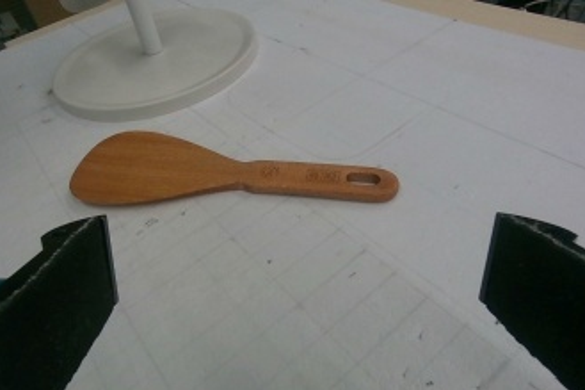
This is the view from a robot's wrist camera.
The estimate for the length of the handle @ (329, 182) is 0.092 m.
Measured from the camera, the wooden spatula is 0.273 m away.
